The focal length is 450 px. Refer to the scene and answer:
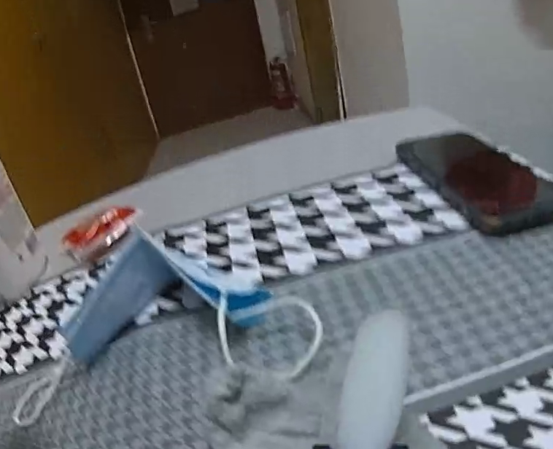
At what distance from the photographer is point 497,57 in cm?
122.4

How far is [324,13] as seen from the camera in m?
2.52

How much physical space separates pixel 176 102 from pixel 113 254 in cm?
363.2

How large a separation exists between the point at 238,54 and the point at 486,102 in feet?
9.06

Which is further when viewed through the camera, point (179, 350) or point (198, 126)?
point (198, 126)

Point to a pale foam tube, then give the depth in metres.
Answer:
(369, 431), 0.108 metres

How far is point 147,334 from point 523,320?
0.22 m

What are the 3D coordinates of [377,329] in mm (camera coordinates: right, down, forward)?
(32, 33, 135)

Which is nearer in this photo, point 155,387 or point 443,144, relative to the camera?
point 155,387

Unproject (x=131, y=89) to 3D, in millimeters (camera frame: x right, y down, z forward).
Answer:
(-1160, -1117, 3332)

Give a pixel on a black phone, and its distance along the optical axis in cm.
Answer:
[482, 183], 30.6 cm

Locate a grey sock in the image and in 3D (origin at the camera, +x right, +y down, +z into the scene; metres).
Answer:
(277, 409), at (-0.001, 0.077, 0.178)

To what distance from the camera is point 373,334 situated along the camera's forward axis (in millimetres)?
134

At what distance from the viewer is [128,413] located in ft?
0.70

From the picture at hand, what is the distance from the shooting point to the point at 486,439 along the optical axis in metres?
0.15

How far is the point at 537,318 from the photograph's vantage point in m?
0.20

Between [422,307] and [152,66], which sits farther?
[152,66]

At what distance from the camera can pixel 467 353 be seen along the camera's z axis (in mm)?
189

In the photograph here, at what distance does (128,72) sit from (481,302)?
3.58 m

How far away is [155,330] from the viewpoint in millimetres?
268
